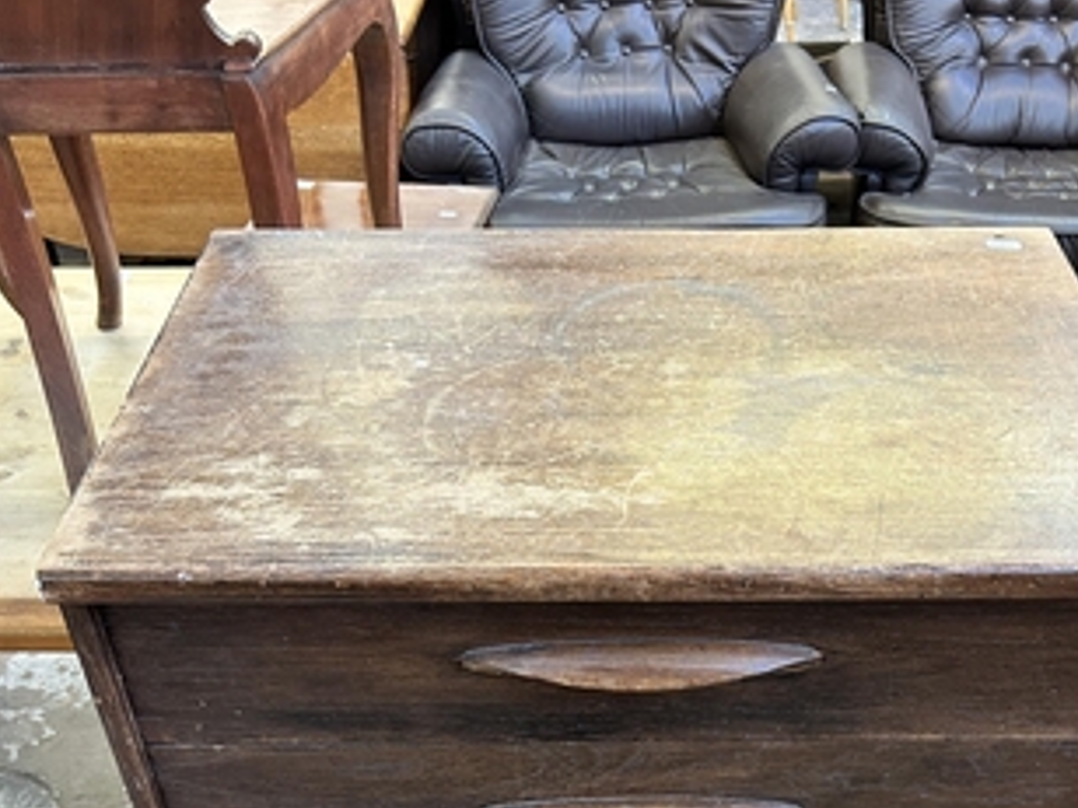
- camera-nearest of the drawer front seen at 645,666 and the leather seat cushion seen at 649,190: The drawer front.
- range the leather seat cushion seen at 649,190 to the black leather armchair seen at 1034,50: 0.76 meters.
- the black leather armchair seen at 1034,50 range from camera: 3.03 meters.
